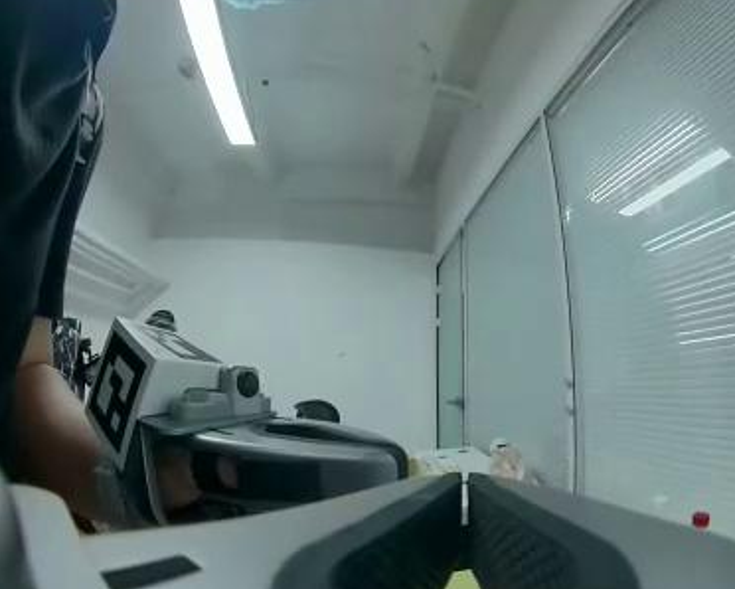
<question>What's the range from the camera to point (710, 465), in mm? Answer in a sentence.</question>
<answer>Relative to the camera, point (710, 465) sits at a depth of 294 mm.</answer>
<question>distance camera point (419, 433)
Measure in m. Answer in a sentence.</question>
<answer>Point (419, 433) sits 2.740 m from the camera.</answer>
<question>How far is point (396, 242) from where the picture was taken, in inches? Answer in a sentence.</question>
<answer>From the lens, point (396, 242) is about 129.1 in away.</answer>
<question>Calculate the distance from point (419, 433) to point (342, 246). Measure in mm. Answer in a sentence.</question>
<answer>A straight line from point (419, 433) to point (342, 246) would be 2098 mm long.</answer>
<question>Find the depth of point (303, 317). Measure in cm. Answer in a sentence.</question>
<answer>The depth of point (303, 317) is 306.8 cm.</answer>
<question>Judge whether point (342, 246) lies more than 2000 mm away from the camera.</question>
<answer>yep</answer>
